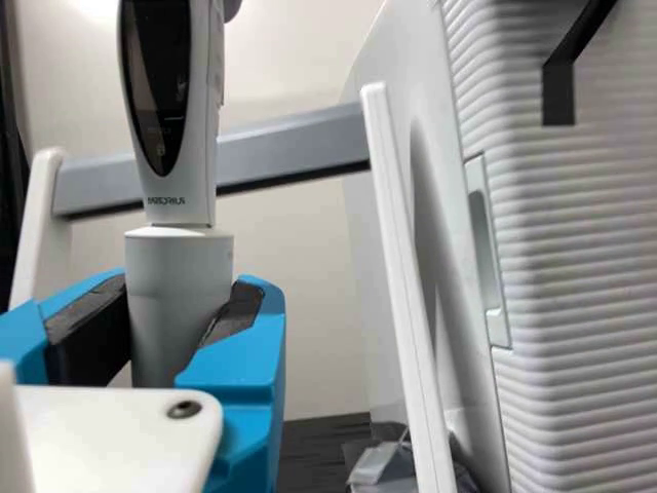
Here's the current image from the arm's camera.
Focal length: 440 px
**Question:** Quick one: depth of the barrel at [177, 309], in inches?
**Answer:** 4.3

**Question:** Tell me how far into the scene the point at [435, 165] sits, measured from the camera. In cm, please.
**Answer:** 31.3

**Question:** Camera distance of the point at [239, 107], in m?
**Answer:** 1.098

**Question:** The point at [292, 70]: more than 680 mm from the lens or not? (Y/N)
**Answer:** Y

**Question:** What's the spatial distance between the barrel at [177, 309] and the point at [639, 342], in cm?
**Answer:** 23.8

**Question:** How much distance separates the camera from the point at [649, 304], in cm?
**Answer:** 23.7

